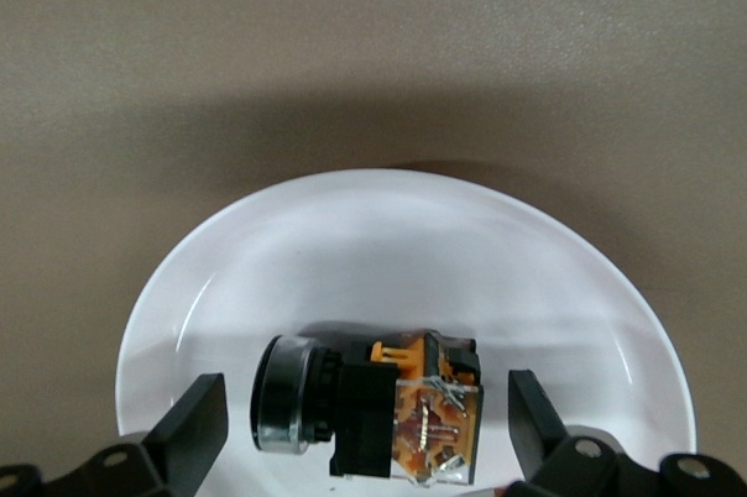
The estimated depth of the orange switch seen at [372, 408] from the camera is 5.5 inches.
